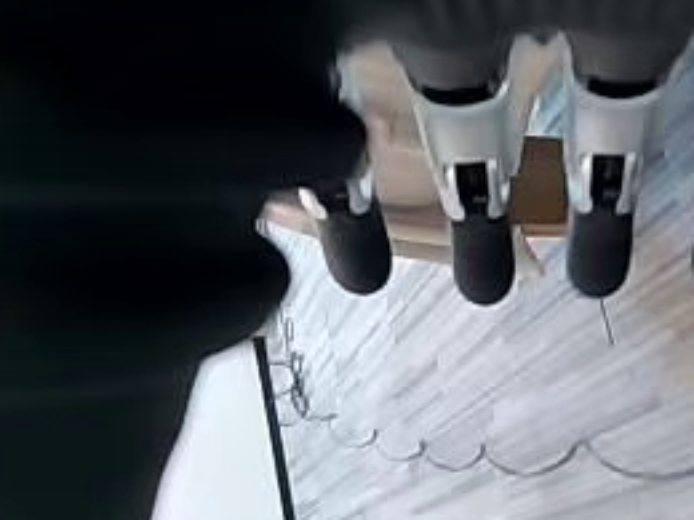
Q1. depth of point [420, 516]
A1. approximately 1.631 metres

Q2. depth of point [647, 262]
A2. approximately 0.990 metres

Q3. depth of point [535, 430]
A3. approximately 1.232 metres

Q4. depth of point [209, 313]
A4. approximately 0.069 metres

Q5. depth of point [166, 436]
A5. approximately 0.073 metres

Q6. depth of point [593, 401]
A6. approximately 1.088 metres

